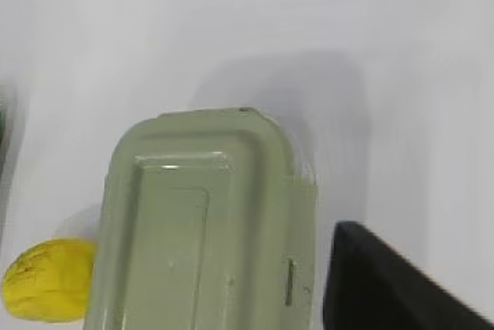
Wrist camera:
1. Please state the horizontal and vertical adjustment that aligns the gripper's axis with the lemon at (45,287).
Left 4.9 centimetres, down 15.9 centimetres
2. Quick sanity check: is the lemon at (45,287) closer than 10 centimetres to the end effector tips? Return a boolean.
False
